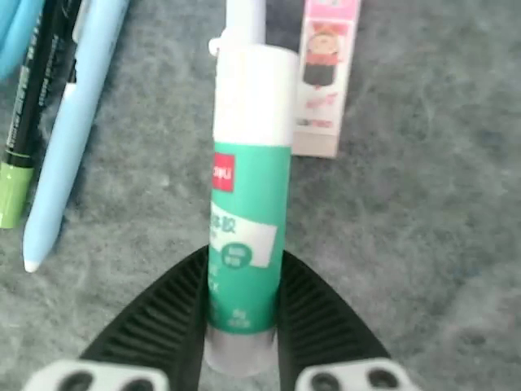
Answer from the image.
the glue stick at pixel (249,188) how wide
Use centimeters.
2.2 cm
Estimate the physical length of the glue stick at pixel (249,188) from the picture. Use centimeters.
9.5 cm
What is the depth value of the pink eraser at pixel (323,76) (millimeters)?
118 mm
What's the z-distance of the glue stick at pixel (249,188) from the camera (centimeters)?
9.8 cm
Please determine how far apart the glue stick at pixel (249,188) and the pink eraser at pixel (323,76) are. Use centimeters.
4.7 cm
